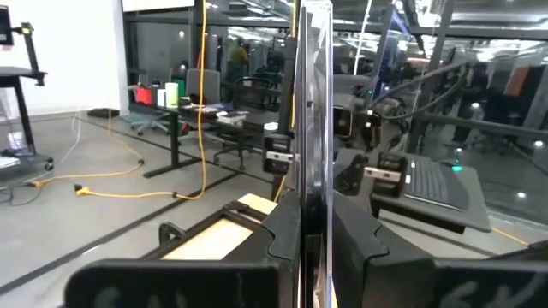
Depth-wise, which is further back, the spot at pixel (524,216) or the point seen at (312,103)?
The spot at pixel (524,216)
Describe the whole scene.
A black gripper is in the foreground, with a clear, shiny upright sheet or package at its center. Behind it are desks, a keyboard and yellow cords in a workspace with a grey floor. Large glass panels with reflections line the back.
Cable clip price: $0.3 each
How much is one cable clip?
$0.3
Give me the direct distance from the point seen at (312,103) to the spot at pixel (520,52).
About 3.94 meters
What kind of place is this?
An indoor workspace or lab
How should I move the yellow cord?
Lift it gently by hand and avoid yanking it, so it doesn't snag or pull on a connection.
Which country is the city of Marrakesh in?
Marrakesh is in Morocco.
